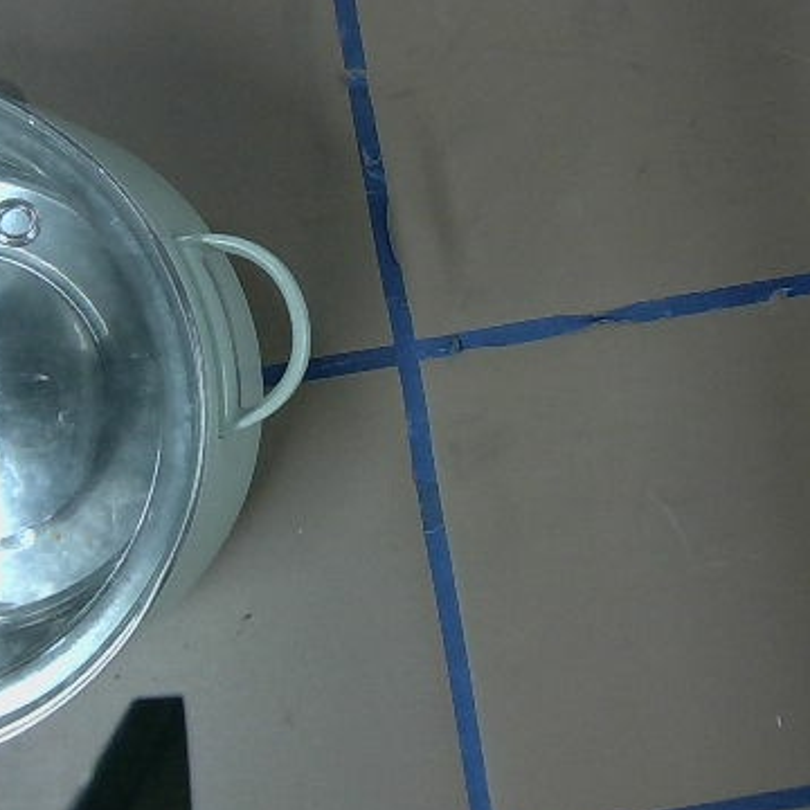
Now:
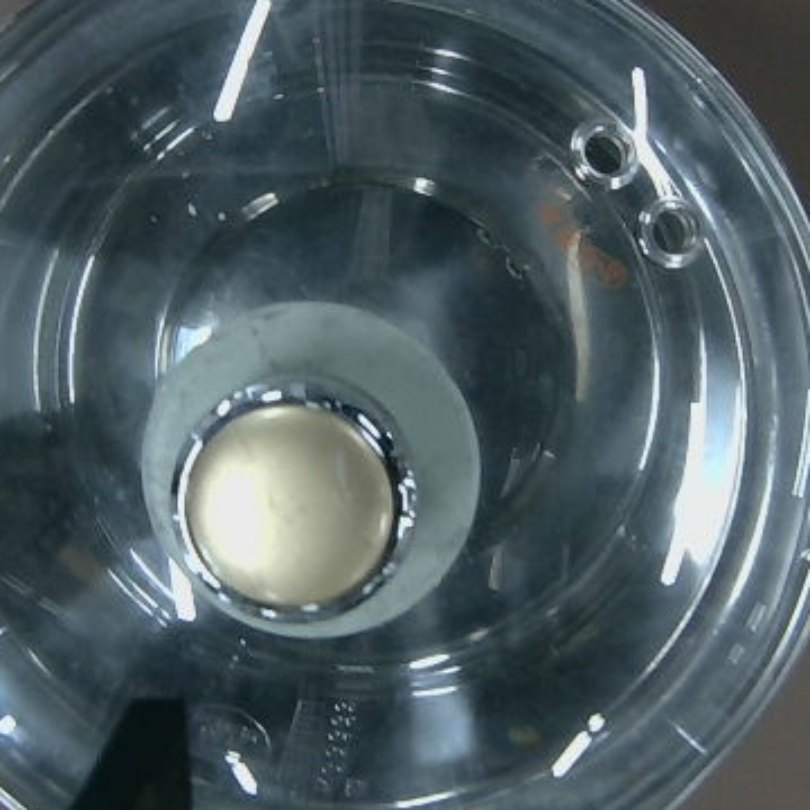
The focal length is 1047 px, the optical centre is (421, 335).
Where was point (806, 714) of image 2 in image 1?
[406, 579]
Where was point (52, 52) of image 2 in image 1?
out of view
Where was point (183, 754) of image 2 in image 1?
on the gripper
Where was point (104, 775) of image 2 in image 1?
on the gripper
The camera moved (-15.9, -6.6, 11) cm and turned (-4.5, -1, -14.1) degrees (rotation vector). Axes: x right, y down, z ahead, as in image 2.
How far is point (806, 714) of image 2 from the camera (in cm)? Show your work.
Match in image 1: (406, 579)
Lens distortion: small
Corrected for the turn = (406, 579) rotated by (4.5, 1, 14.1) degrees = (376, 486)
Disparity in x = 376 − 806 = -430 px
Pixels from centre = 376 − 421 = -45 px
Depth = (focal length × move right − pixels from centre × move ahead) / disparity = (1047 × (-15.9) − (-45) × 11) / (-430) = (-16647.3 − (-495)) / (-430) = -16152.3 / (-430) = 37.6 cm
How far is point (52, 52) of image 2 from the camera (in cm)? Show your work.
Match in image 1: out of view, so can't triangulate
Estimated depth ≈ 23.4 cm
